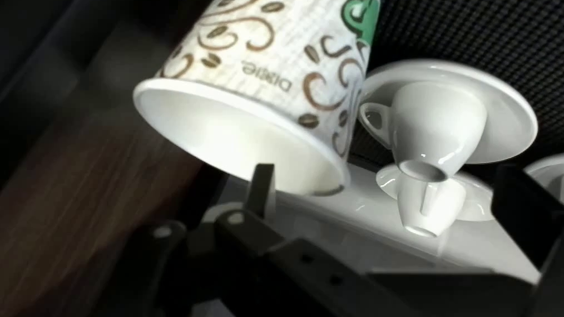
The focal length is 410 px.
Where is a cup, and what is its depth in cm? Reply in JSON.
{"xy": [274, 35], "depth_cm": 14.2}
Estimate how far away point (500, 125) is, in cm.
26.0
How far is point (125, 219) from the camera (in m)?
0.28
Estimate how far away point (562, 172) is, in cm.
29.2
